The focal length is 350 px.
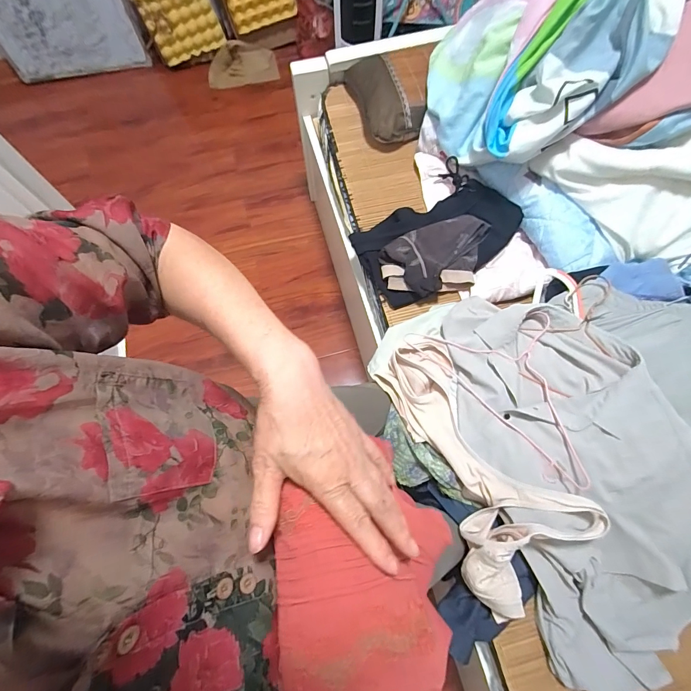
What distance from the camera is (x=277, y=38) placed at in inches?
65.54

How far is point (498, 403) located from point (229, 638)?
0.528 m

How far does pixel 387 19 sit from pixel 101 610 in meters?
2.205

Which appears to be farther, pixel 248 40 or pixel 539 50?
pixel 248 40

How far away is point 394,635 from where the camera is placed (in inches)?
9.58

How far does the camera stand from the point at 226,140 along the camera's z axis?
1.552 m

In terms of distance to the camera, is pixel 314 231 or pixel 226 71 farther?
pixel 226 71

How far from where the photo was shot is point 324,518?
10.46 inches

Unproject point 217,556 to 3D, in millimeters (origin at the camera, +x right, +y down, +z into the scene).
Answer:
(-91, 150, 251)

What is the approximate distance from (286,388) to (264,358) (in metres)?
0.029

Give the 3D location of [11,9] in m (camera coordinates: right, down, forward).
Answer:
(-1.371, -1.378, 1.456)

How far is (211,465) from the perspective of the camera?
27.6 centimetres

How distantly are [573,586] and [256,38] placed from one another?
7.394ft

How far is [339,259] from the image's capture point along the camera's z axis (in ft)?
4.200

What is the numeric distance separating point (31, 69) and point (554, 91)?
220.0 cm

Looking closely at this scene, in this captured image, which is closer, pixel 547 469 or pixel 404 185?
pixel 547 469

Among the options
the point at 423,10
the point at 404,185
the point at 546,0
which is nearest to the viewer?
the point at 546,0

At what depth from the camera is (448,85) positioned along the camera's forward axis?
0.832 m

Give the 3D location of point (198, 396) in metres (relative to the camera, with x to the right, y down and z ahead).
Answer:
(-0.129, 0.045, 0.311)

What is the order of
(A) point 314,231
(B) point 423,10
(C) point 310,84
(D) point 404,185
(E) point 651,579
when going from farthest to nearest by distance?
(B) point 423,10
(A) point 314,231
(C) point 310,84
(D) point 404,185
(E) point 651,579

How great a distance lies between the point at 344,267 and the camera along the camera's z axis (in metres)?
1.258

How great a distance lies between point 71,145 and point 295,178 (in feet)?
3.646

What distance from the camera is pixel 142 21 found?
1568mm
